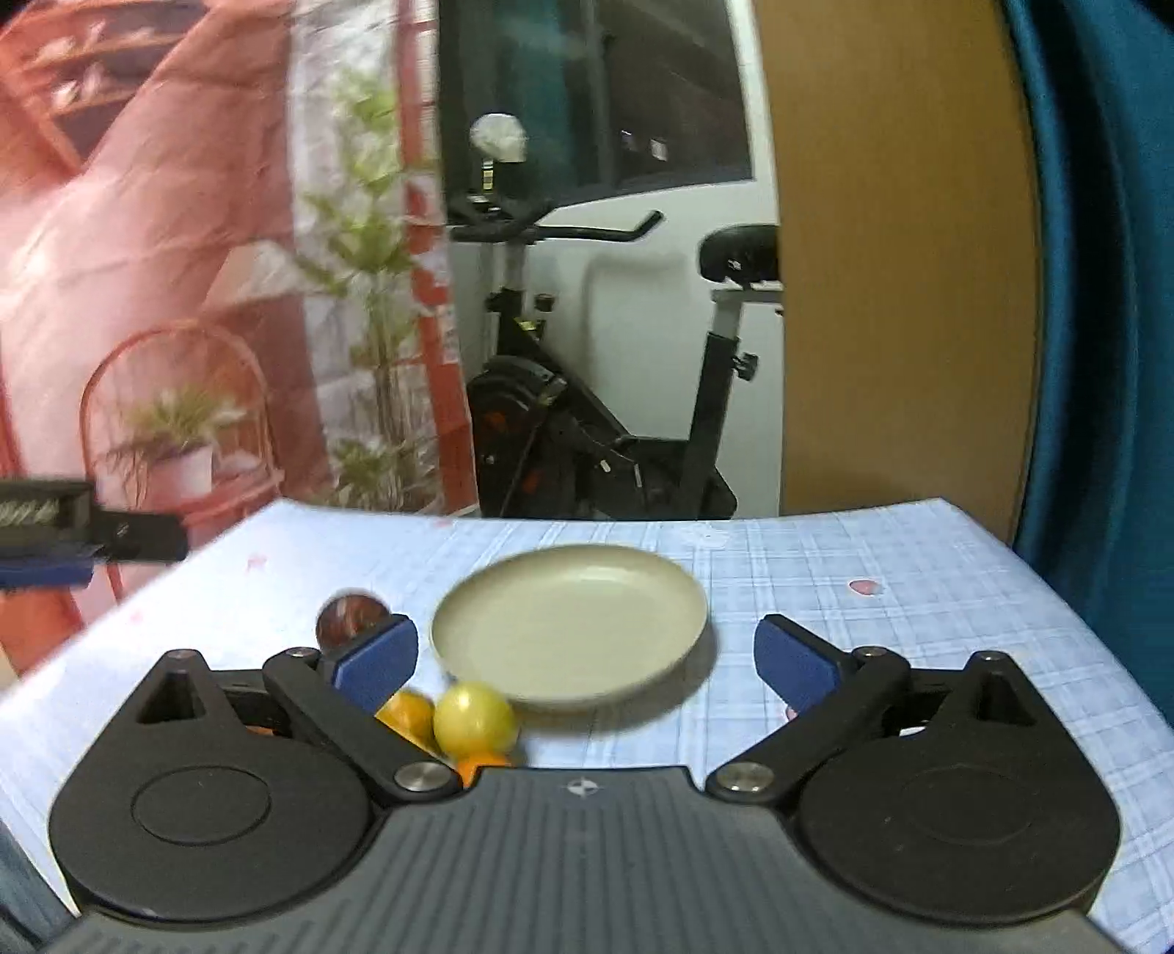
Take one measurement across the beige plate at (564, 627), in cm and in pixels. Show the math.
Physical size ≈ 19.2 cm
Edges: (432, 640), (707, 613)
Apparent size = √((707 − 432)² + (640 − 613)²) = 276 px
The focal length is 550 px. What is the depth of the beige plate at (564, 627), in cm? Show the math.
Depth = focal length × physical size / apparent size = 550 × 19.2 / 276 = 38.3 cm
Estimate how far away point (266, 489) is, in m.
1.008
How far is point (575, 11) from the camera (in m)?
1.336
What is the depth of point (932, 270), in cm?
47.2
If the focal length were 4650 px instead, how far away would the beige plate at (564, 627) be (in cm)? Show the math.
Depth = focal length × physical size / apparent size = 4650 × 19.2 / 276 = 323.5 cm
